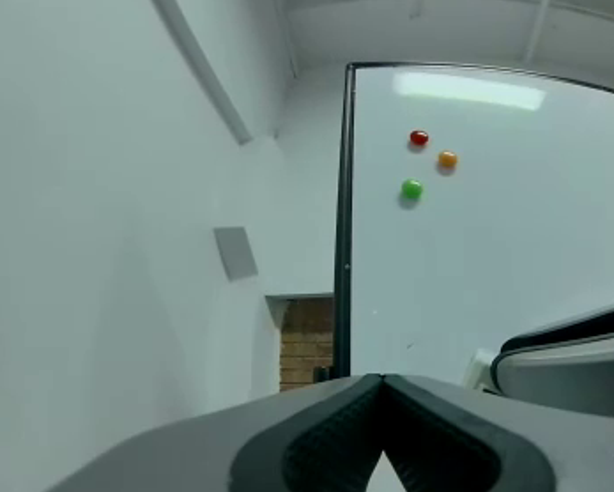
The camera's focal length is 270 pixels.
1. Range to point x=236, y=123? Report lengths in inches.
47.1
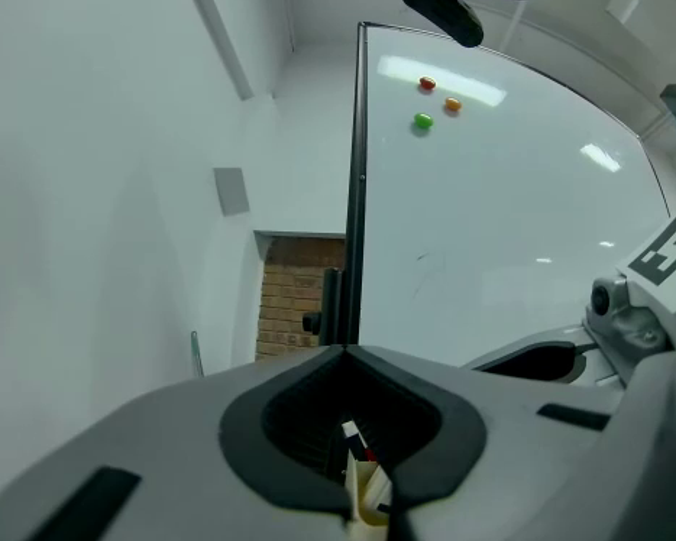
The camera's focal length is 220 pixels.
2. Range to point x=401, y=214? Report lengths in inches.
9.3
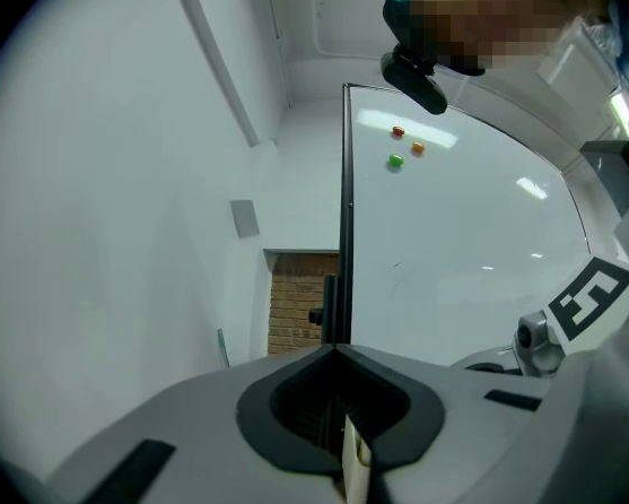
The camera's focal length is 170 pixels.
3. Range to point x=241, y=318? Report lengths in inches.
34.9
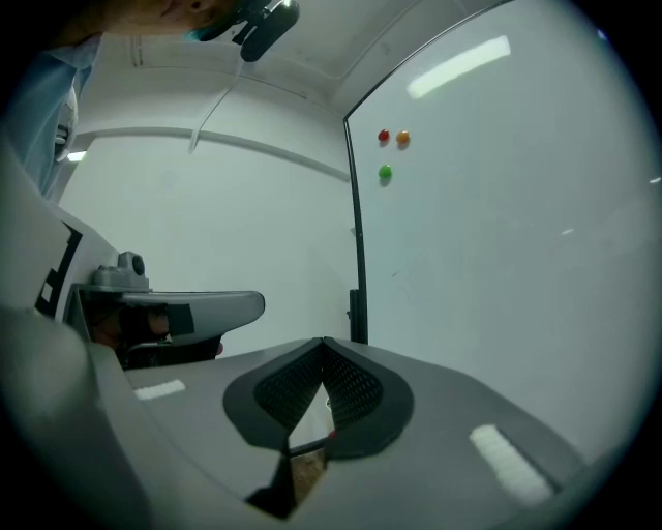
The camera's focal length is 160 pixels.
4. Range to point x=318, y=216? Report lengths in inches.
41.3
